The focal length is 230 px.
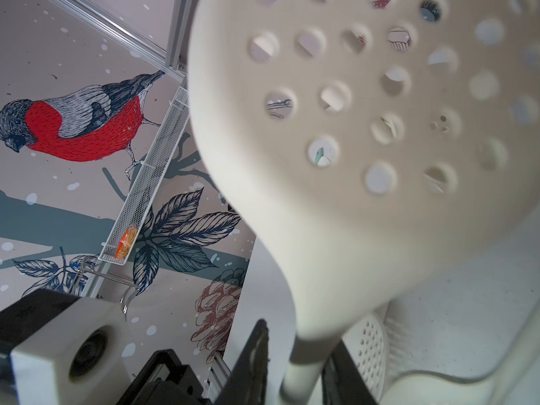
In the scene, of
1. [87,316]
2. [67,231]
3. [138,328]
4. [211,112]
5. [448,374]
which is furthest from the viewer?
[138,328]

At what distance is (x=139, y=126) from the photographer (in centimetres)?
69.1

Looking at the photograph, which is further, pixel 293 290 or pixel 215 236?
pixel 215 236

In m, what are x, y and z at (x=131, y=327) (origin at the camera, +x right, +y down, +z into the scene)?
(-0.359, 0.307, 0.637)

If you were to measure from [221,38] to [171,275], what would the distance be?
0.73 metres

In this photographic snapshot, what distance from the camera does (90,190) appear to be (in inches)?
24.83

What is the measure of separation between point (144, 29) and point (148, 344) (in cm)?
80.2

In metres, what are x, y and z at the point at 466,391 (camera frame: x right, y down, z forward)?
(0.195, 0.176, 0.210)

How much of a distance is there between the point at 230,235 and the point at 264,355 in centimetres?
71.3

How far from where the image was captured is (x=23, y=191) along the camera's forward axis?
57.6 cm

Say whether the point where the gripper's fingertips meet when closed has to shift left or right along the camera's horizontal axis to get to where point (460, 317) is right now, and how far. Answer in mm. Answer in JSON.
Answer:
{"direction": "right", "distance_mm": 203}

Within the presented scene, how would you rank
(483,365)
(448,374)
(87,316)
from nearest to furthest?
(87,316) < (483,365) < (448,374)

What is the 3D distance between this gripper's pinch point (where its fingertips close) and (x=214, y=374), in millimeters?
736

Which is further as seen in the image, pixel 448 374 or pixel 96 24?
pixel 96 24

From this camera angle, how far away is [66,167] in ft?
2.01

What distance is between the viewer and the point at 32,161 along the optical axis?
58.7 centimetres

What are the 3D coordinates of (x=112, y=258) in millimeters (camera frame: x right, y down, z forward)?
(-351, 117, 550)

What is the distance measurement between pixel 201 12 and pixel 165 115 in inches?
29.94

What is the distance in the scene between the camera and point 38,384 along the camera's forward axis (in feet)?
0.33

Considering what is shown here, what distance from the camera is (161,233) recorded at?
0.69 metres

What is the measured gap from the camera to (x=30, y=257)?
57.1cm

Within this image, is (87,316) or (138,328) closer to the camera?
(87,316)

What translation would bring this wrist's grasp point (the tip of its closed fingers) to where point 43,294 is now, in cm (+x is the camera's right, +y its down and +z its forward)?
(-11.9, -0.8, 2.7)

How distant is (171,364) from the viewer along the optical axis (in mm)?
181

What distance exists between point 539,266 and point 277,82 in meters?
0.31

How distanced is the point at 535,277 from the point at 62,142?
0.90 metres

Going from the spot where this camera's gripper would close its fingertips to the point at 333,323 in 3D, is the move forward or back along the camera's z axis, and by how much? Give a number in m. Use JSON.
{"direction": "back", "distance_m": 0.029}
